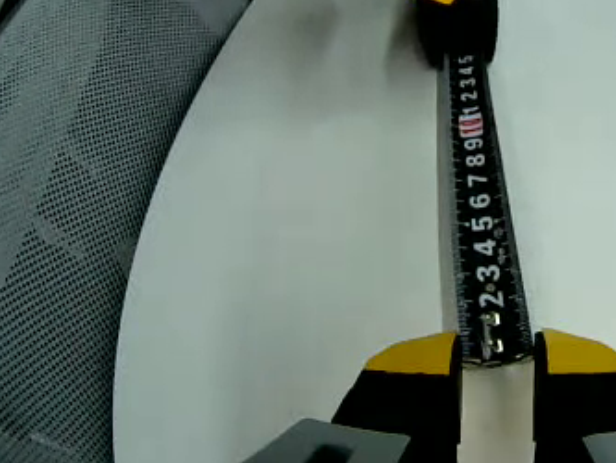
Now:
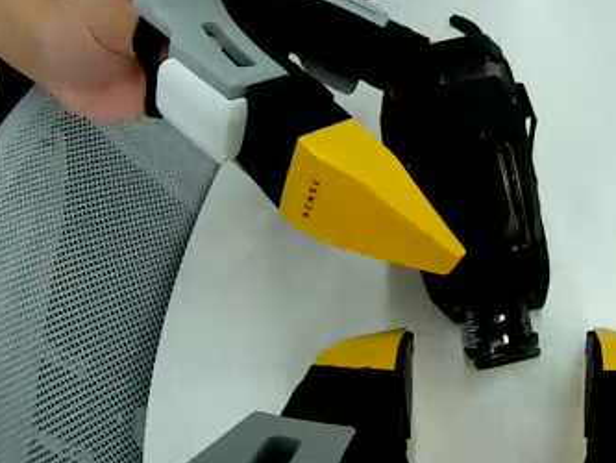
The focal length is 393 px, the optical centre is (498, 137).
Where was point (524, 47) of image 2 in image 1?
out of view
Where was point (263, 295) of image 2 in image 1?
[284, 77]
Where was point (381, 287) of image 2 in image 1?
[379, 66]
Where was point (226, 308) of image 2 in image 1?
[250, 89]
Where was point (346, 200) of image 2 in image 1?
out of view
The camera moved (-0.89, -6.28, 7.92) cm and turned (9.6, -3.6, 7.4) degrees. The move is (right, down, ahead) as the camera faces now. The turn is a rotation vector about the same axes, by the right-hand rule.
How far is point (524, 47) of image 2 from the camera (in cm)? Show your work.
In image 1: out of view, so can't triangulate
Depth by eye ≈ 29.4 cm
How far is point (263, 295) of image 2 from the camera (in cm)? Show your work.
In image 1: (284, 77)
Lens distortion: too large to triangulate
Depth by eye ≈ 16.3 cm
